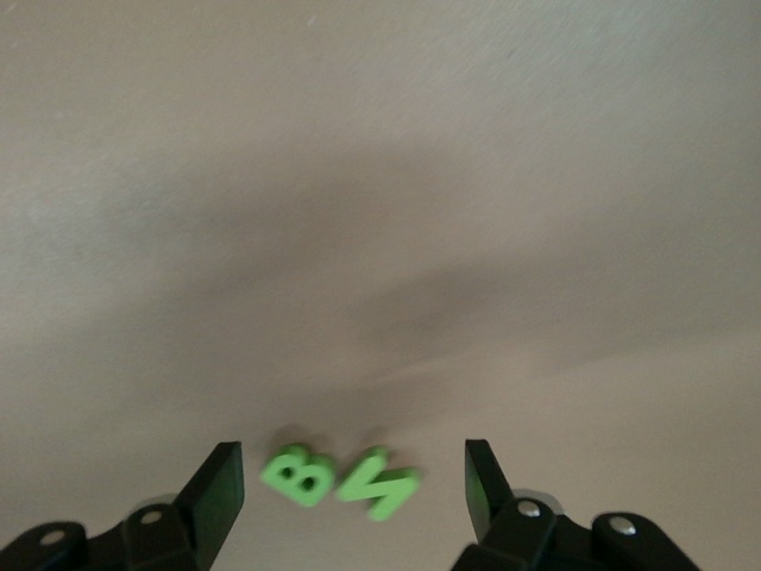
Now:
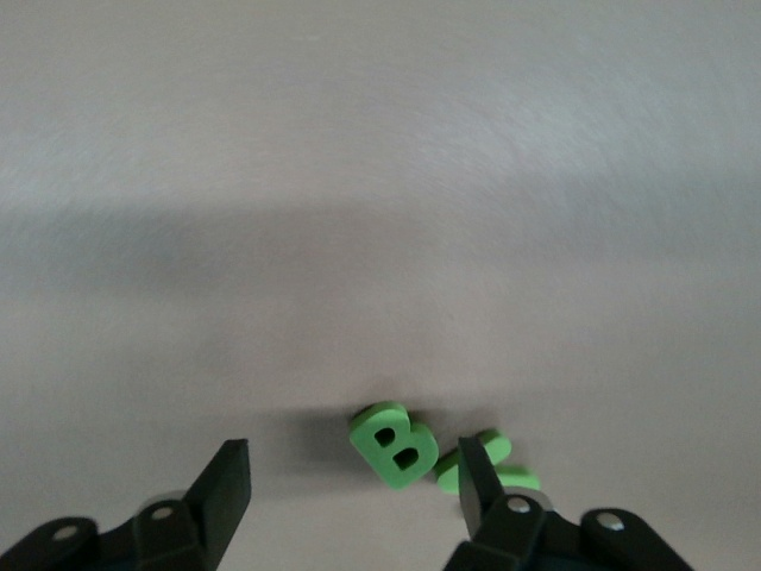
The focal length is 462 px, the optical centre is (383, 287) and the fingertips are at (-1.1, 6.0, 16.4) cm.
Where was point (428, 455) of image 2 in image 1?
[325, 480]
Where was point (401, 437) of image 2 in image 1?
[301, 470]
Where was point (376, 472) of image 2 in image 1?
[284, 497]
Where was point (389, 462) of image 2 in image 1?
[293, 489]
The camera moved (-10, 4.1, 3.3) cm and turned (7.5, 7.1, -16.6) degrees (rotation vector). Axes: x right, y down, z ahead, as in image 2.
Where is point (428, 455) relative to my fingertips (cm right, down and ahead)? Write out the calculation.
In image 1: (325, 480)
Lens distortion: small
Corrected for the turn = (325, 480) rotated by (-7.5, -7.1, 16.6) degrees = (193, 526)
Parallax in x = 193 - 428 = -235 px
Pixels from centre = 193 - 383 = -190 px
Depth = (focal length * move right - pixels from centre * move ahead) / parallax = (462 * (-10) - (-190) * 3.3) / (-235) = (-4620 - (-627)) / (-235) = -3993 / (-235) = 17.0 cm
Right of the camera = (x - centre x) * depth / focal length = (428 - 383) * 17.0 / 462 = 1.7 cm
Down from the camera = (y - centre y) * depth / focal length = (455 - 287) * 17.0 / 462 = 6.2 cm
Offset = (right, down, depth) - fingertips = (1.7, 6.2, 17.0) - (-1.1, 6.0, 16.4) = (2.8, 0.2, 0.6) cm
Is that point where the fingertips would close? maybe
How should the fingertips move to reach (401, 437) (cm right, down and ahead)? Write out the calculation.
In image 1: (301, 470)
Lens distortion: small
Corrected for the turn = (301, 470) rotated by (-7.5, -7.1, 16.6) degrees = (170, 508)
Parallax in x = 170 - 401 = -231 px
Pixels from centre = 170 - 383 = -213 px
Depth = (focal length * move right - pixels from centre * move ahead) / parallax = (462 * (-10) - (-213) * 3.3) / (-231) = (-4620 - (-702.9)) / (-231) = -3917.1 / (-231) = 17.0 cm
Right of the camera = (x - centre x) * depth / focal length = (401 - 383) * 17.0 / 462 = 0.7 cm
Down from the camera = (y - centre y) * depth / focal length = (437 - 287) * 17.0 / 462 = 5.5 cm
Offset = (right, down, depth) - fingertips = (0.7, 5.5, 17.0) - (-1.1, 6.0, 16.4) = (1.8, -0.5, 0.6) cm
Is that point where the fingertips would close? maybe
